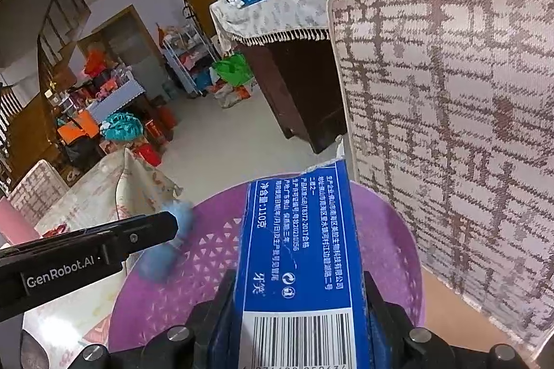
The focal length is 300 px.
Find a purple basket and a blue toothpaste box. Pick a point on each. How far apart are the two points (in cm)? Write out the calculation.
Purple basket: at (146, 310), depth ~ 19.6 cm
Blue toothpaste box: at (299, 349), depth ~ 8.4 cm
Gap in the image plane ~ 12.2 cm
Depth gap = 19.6 - 8.4 = 11.2 cm
Straight-line distance = sqrt(gap in the image plane**2 + depth gap**2) = sqrt(12.2**2 + 11.2**2) = 16.6 cm
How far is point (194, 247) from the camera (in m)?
0.237
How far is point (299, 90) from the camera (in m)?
1.424
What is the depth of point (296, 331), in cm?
8.8
